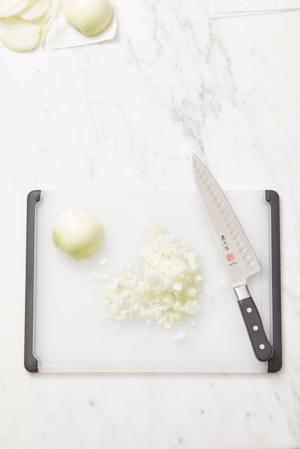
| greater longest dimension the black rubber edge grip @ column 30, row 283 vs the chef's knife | the chef's knife |
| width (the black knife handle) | 2.3 cm |
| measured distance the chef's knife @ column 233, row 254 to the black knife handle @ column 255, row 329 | 10.9 cm |
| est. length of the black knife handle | 9.3 cm |
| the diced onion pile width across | 13.0 cm |
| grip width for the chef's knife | 4.3 cm |
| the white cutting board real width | 34.4 cm |
